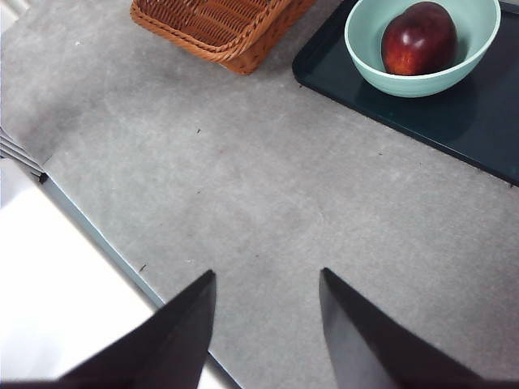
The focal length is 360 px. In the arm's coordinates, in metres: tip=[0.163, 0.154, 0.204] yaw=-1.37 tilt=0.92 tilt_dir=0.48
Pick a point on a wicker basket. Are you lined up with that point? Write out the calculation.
Wicker basket: pixel (195, 30)
Spot straight below the gripper: (349, 344)
Gap right in the image ≈ -0.150 m
Gap up in the image ≈ 0.375 m
Image right, in the arm's axes = (cos(yaw), sin(yaw)) = (cos(-1.37), sin(-1.37)) = (0.199, -0.980)
Image up, in the arm's axes = (-sin(yaw), cos(yaw)) = (0.980, 0.199)
Move = gap right · image right + gap up · image up = -0.150 · (0.199, -0.980) + 0.375 · (0.980, 0.199) = (0.338, 0.222) m
New position = tip + move = (0.163, 0.154) + (0.338, 0.222) = (0.501, 0.376) m
Distance to move = √(0.338² + 0.222²) = 0.404 m
Lined up (within 0.02 m)? 0.404 ≥ 0.02, so no
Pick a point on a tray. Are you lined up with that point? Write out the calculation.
Tray: pixel (467, 121)
Spot straight below the gripper: (349, 344)
Gap right in the image ≈ 0.119 m
Gap up in the image ≈ 0.175 m
Image right, in the arm's axes = (cos(yaw), sin(yaw)) = (cos(-1.37), sin(-1.37)) = (0.199, -0.980)
Image up, in the arm's axes = (-sin(yaw), cos(yaw)) = (0.980, 0.199)
Move = gap right · image right + gap up · image up = 0.119 · (0.199, -0.980) + 0.175 · (0.980, 0.199) = (0.195, -0.082) m
New position = tip + move = (0.163, 0.154) + (0.195, -0.082) = (0.358, 0.072) m
Distance to move = √(0.195² + (-0.082)²) = 0.212 m
Lined up (within 0.02 m)? 0.212 ≥ 0.02, so no
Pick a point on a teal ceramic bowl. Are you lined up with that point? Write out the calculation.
Teal ceramic bowl: pixel (476, 18)
Spot straight below the gripper: (349, 344)
Gap right in the image ≈ 0.139 m
Gap up in the image ≈ 0.247 m
Image right, in the arm's axes = (cos(yaw), sin(yaw)) = (cos(-1.37), sin(-1.37)) = (0.199, -0.980)
Image up, in the arm's axes = (-sin(yaw), cos(yaw)) = (0.980, 0.199)
Move = gap right · image right + gap up · image up = 0.139 · (0.199, -0.980) + 0.247 · (0.980, 0.199) = (0.270, -0.087) m
New position = tip + move = (0.163, 0.154) + (0.270, -0.087) = (0.433, 0.067) m
Distance to move = √(0.270² + (-0.087)²) = 0.284 m
Lined up (within 0.02 m)? 0.284 ≥ 0.02, so no
